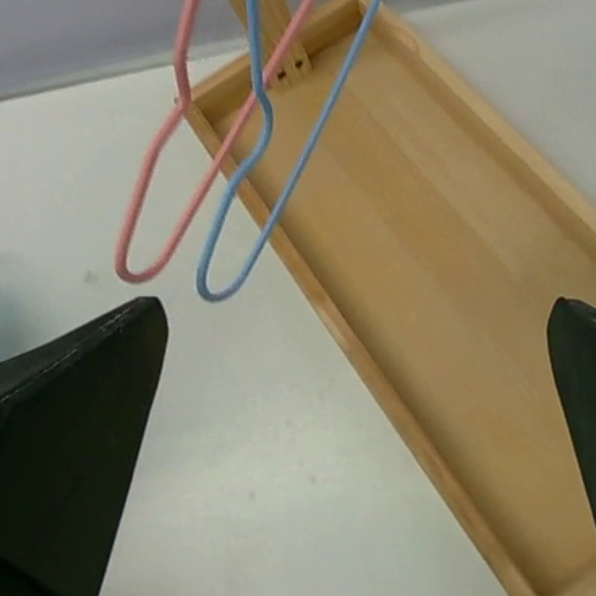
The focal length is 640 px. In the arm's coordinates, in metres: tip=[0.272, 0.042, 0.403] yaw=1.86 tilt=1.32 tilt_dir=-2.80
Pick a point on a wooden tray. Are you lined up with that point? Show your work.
Wooden tray: pixel (433, 238)
Where the gripper would land if lowered straight down: (456, 456)
Gap right in the image ≈ -0.009 m
Gap up in the image ≈ 0.190 m
Image right, in the arm's axes = (cos(yaw), sin(yaw)) = (cos(1.86), sin(1.86)) = (-0.285, 0.958)
Image up, in the arm's axes = (-sin(yaw), cos(yaw)) = (-0.958, -0.285)
Move = gap right × image right + gap up × image up = -0.009 × (-0.285, 0.958) + 0.190 × (-0.958, -0.285) = (-0.179, -0.063) m
New position = tip + move = (0.272, 0.042) + (-0.179, -0.063) = (0.093, -0.021) m
Distance to move = √((-0.179)² + (-0.063)²) = 0.190 m
Lined up (within 0.02 m)? 0.190 ≥ 0.02, so no
